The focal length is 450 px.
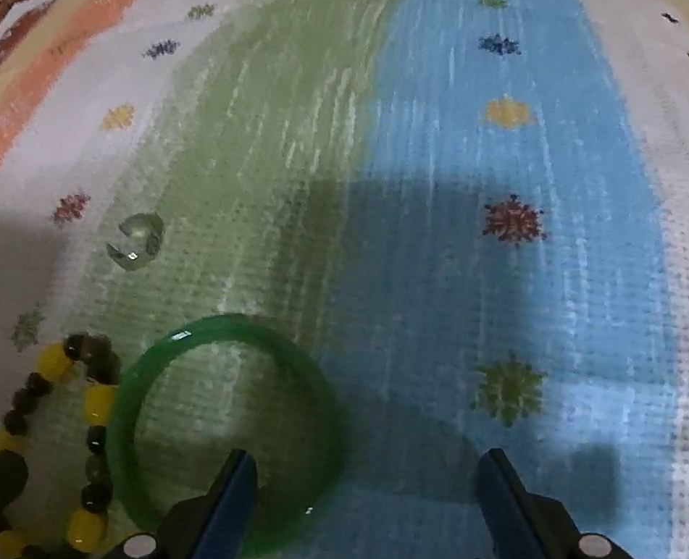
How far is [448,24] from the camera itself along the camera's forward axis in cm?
21.4

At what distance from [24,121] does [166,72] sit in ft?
0.378

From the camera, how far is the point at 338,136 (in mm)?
176

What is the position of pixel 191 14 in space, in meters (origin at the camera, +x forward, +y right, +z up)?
(0.257, -0.106, 0.188)

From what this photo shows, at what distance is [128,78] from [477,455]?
10.46 inches

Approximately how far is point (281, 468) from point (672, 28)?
36.6 centimetres

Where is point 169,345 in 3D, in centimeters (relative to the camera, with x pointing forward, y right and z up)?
(13.8, -5.8, -2.0)

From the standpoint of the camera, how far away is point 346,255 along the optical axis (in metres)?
0.149

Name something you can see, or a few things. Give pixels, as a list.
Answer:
- green bangle (224, 328)
- small clear ring (135, 240)

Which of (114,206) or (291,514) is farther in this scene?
(114,206)

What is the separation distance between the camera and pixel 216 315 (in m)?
0.144

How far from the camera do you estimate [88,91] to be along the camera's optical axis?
230 millimetres

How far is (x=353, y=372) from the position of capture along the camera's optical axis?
129mm

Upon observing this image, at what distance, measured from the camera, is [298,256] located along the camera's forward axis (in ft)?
0.494

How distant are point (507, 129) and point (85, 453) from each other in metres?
0.200

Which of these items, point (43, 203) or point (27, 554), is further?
point (43, 203)

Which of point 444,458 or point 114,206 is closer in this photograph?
point 444,458

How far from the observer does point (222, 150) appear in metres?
0.182
